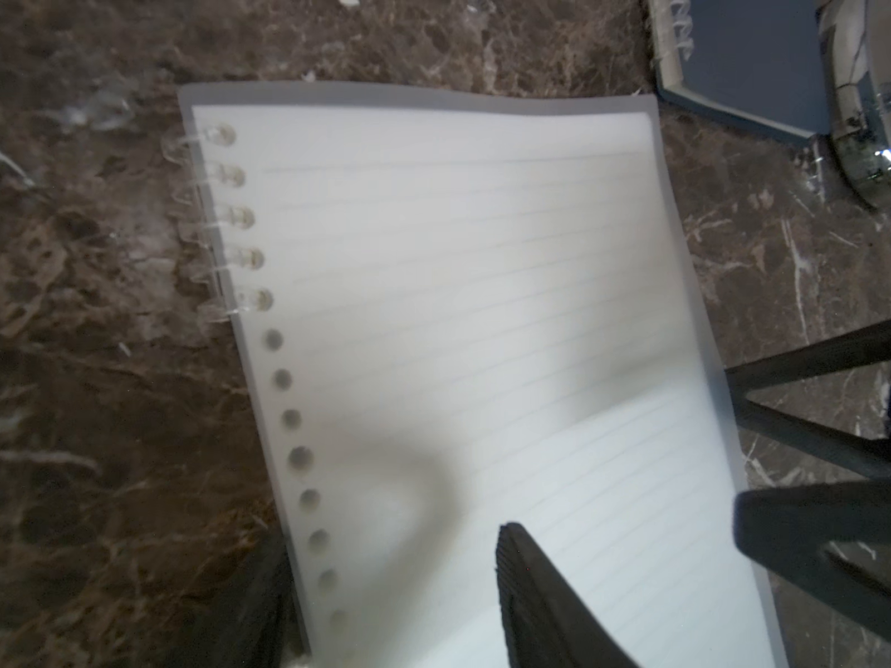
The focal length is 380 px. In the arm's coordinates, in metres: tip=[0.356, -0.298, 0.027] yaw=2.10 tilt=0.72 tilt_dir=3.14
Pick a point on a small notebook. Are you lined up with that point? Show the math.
Small notebook: at (461, 302)
Going straight down, the gripper lands at: (378, 529)
Offset right in the image ≈ 0.024 m
Offset up in the image ≈ 0.061 m
Image right, in the arm's axes = (cos(yaw), sin(yaw)) = (cos(2.10), sin(2.10)) = (-0.505, 0.863)
Image up, in the arm's axes = (-sin(yaw), cos(yaw)) = (-0.863, -0.505)
Move = offset right × image right + offset up × image up = 0.024 × (-0.505, 0.863) + 0.061 × (-0.863, -0.505) = (-0.065, -0.010) m
Target = tip + move = (0.356, -0.298) + (-0.065, -0.010) = (0.291, -0.308) m
Distance to move = √((-0.065)² + (-0.010)²) = 0.066 m
Lined up (within 0.02 m)? 0.066 ≥ 0.02, so no
